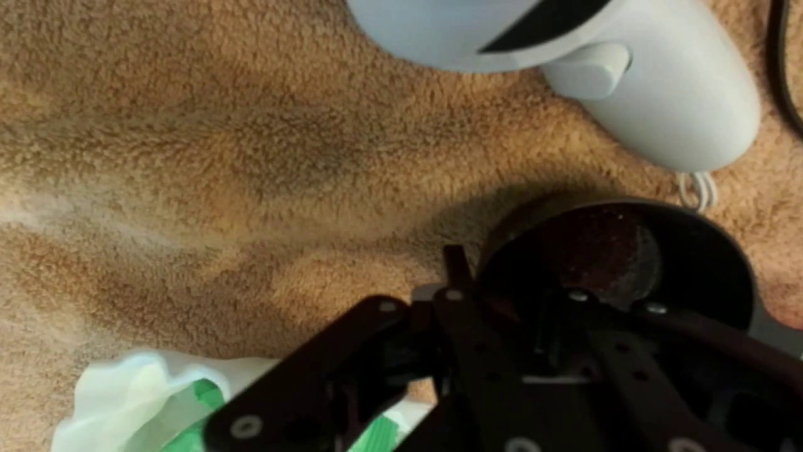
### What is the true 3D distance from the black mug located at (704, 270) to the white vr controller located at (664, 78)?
About 2.7 in.

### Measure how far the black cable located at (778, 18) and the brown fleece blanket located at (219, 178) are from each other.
About 7.5 in.

